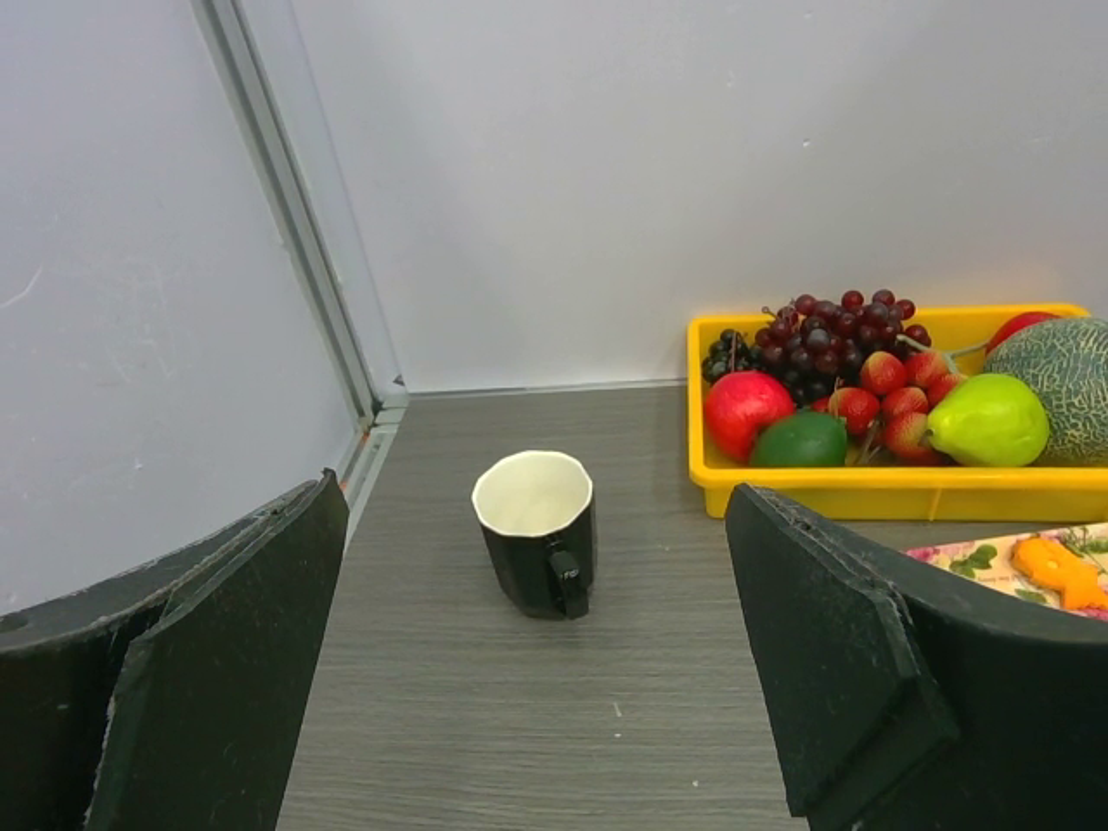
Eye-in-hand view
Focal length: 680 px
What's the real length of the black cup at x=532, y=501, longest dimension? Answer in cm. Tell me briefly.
Looks like 12.0 centimetres.
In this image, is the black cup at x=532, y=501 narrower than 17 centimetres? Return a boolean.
True
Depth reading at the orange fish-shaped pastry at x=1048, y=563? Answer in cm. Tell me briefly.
Its depth is about 47.1 centimetres.
